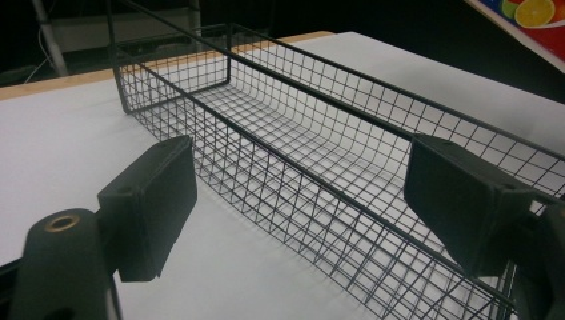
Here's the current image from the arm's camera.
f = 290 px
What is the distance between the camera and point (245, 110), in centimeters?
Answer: Approx. 35.4 centimeters.
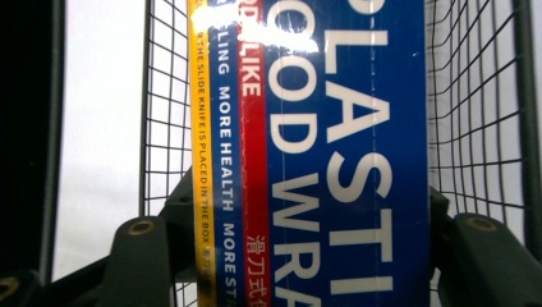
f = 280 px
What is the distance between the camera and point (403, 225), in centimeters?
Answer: Approx. 6.0 centimeters.
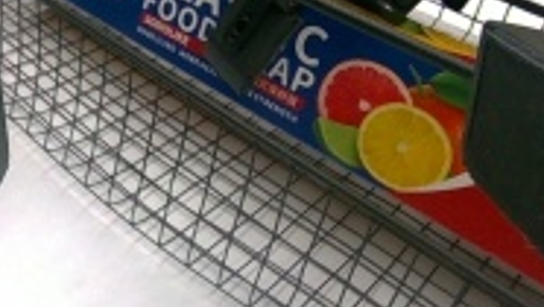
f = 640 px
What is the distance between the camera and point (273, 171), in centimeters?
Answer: Approx. 28.3 centimeters.
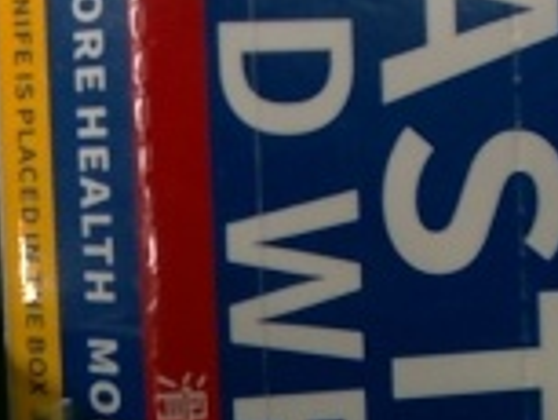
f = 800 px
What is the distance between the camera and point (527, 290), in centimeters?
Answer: Approx. 6.7 centimeters.
